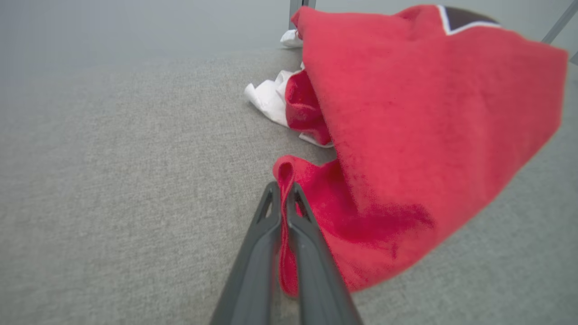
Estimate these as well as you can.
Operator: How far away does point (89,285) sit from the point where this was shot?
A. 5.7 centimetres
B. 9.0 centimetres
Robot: B. 9.0 centimetres
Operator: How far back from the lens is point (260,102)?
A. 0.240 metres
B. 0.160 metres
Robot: B. 0.160 metres
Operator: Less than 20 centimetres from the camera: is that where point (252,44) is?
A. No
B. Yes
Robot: A. No
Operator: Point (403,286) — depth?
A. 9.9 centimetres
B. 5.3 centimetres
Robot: A. 9.9 centimetres
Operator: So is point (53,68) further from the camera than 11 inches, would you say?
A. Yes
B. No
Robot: A. Yes
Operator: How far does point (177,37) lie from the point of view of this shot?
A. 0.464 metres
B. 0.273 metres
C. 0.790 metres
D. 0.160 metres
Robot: A. 0.464 metres
